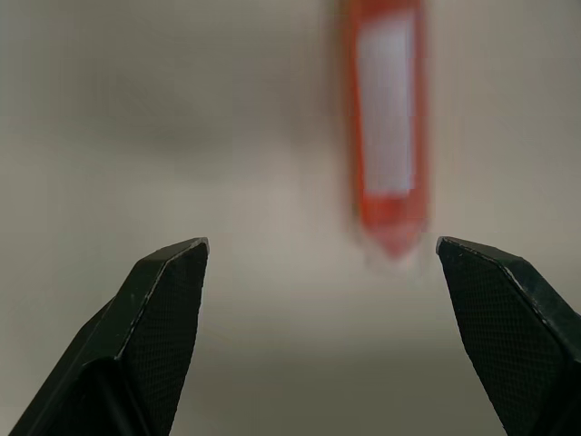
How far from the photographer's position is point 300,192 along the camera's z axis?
14.2 centimetres

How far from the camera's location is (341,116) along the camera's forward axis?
0.441ft

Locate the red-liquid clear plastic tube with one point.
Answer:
[388,135]

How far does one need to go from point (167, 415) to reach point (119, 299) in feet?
0.08

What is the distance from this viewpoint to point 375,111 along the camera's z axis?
0.13 meters

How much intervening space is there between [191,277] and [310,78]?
0.284 ft

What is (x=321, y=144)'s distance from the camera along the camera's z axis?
5.43 inches

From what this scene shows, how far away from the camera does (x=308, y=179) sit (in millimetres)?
141

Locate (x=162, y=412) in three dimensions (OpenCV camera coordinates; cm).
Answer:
(-2.4, 3.6, 6.8)

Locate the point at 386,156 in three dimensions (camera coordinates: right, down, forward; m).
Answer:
(0.037, -0.025, 0.137)

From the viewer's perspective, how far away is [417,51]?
126 millimetres

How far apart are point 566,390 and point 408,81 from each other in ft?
0.35

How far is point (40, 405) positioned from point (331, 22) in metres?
0.13

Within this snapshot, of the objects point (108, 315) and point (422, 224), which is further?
point (422, 224)

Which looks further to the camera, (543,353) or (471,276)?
(471,276)

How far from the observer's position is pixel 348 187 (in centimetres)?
14.1

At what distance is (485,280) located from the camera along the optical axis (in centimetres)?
7.7

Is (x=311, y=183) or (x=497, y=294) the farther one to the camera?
(x=311, y=183)
